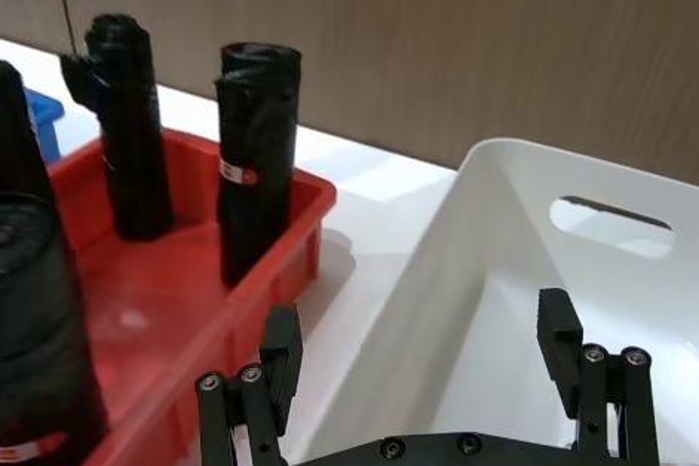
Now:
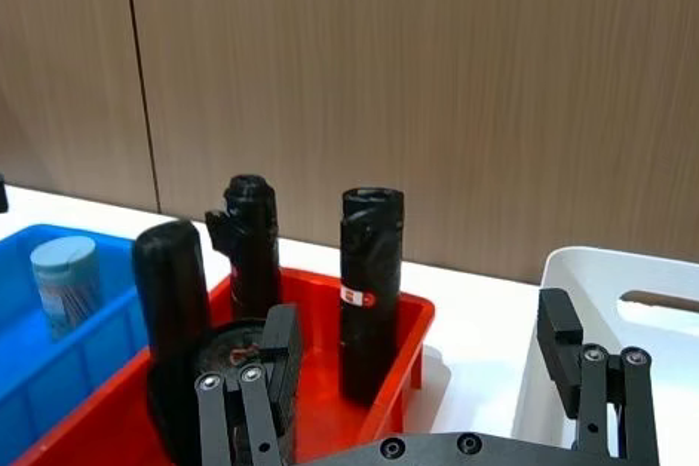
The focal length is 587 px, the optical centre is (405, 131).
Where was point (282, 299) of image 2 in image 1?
[167, 165]
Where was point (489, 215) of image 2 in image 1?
[432, 92]
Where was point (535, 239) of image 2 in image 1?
[481, 124]
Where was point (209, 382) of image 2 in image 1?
on the gripper
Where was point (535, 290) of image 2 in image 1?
[475, 179]
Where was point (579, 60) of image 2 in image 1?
out of view
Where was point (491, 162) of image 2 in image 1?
[439, 30]
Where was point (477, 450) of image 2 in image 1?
on the gripper
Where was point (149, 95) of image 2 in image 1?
out of view
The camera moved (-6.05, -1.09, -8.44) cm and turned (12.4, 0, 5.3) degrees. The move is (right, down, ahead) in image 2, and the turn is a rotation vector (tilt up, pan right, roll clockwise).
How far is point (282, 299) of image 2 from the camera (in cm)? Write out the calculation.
In image 1: (167, 165)
Lens distortion: small
Without the rotation = (167, 165) rotated by (-12.4, 0, -5.3) degrees = (168, 319)
Disparity in x = 168 − 282 = -114 px
Pixels from centre = 168 − 405 = -237 px
Depth = (focal length × move right − pixels from centre × move ahead) / disparity = (587 × (-6.05) − (-237) × (-8.44)) / (-114) = (-3551.35 − 2000.28) / (-114) = -5551.63 / (-114) = 48.7 cm
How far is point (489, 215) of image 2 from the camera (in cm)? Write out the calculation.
In image 1: (432, 92)
Lens distortion: small
Without the rotation = (432, 92) rotated by (-12.4, 0, -5.3) degrees = (434, 217)
Disparity in x = 434 − 489 = -55 px
Pixels from centre = 434 − 405 = 29 px
Depth = (focal length × move right − pixels from centre × move ahead) / disparity = (587 × (-6.05) − 29 × (-8.44)) / (-55) = (-3551.35 − (-244.76)) / (-55) = -3306.59 / (-55) = 60.1 cm
